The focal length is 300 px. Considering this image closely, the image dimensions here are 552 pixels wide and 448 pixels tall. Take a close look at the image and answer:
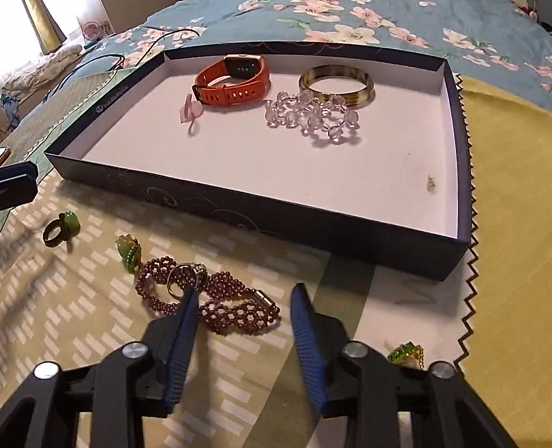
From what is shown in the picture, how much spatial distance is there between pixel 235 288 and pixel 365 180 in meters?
0.094

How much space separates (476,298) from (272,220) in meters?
0.107

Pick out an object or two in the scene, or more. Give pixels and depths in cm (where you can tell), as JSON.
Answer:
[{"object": "orange watch", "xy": [234, 81]}, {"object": "clear bead bracelet", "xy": [312, 118]}, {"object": "pink ring", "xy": [192, 110]}, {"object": "green pendant", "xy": [129, 248], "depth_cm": 15.0}, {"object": "dark box lid", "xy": [256, 220], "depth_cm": 14.6}, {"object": "maroon bead bracelet", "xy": [212, 294]}]

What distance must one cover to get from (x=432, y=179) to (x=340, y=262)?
0.080 metres

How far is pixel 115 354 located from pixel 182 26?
3.602 feet

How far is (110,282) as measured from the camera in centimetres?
14.9

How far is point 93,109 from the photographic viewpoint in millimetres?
234

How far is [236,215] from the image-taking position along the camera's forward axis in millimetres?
149

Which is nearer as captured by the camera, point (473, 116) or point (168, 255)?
point (168, 255)

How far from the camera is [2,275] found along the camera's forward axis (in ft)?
0.530

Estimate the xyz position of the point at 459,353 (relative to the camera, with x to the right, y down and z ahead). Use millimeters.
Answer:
(80, 55, 103)

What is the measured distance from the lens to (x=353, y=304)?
126 millimetres

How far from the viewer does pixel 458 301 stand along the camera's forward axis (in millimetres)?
118

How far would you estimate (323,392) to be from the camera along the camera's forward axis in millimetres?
69

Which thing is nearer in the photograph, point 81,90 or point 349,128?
point 349,128

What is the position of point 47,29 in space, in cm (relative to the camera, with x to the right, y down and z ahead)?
(-175.8, -157.1, 148.0)

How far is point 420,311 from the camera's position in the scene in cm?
11.9

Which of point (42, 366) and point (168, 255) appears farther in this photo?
point (168, 255)
